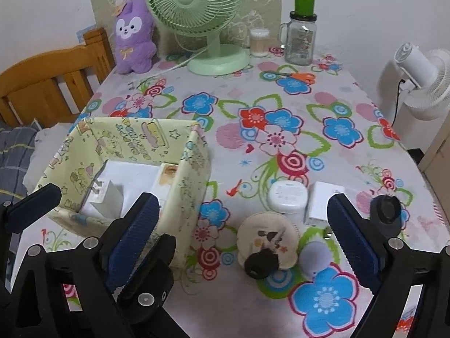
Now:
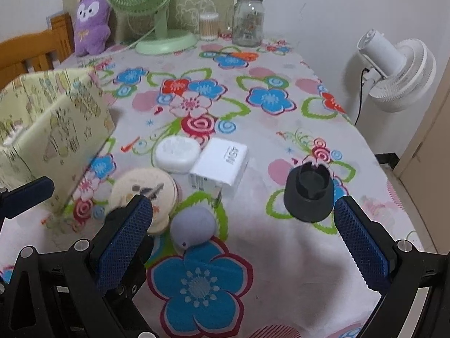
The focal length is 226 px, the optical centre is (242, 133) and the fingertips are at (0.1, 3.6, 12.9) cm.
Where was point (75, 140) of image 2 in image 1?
[194, 198]
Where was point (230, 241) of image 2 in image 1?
[341, 263]
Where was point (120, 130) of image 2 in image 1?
[217, 172]
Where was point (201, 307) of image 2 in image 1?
[329, 313]
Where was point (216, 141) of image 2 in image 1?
[320, 184]
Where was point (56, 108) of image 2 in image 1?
[181, 178]
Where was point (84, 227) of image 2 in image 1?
[217, 274]
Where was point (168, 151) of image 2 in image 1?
[282, 197]
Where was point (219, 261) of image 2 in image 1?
[337, 279]
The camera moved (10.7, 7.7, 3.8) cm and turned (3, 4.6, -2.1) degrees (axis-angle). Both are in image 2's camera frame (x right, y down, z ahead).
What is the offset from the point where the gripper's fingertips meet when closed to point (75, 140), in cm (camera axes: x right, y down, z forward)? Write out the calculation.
Same point in image 1: (194, 198)
Lens distortion: too large to triangulate
Estimated depth ~ 19.9 cm
Right of the camera ~ -18.5 cm
Down from the camera ~ 0.7 cm
Offset = (right, down, depth) - fingertips = (-18.5, 0.7, 19.9) - (0.1, 3.6, 12.9) = (-18.6, -2.9, 7.0) cm
Would the fingertips close on that exact spot? no
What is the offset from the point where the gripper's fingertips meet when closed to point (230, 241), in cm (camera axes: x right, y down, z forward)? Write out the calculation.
Same point in image 1: (341, 263)
Lens distortion: too large to triangulate
Estimated depth ~ 18.2 cm
Right of the camera ~ -1.1 cm
Down from the camera ~ 9.4 cm
Offset = (right, down, depth) - fingertips = (-1.1, 9.4, 18.2) - (0.1, 3.6, 12.9) = (-1.2, 5.8, 5.3) cm
Would the fingertips close on that exact spot? no
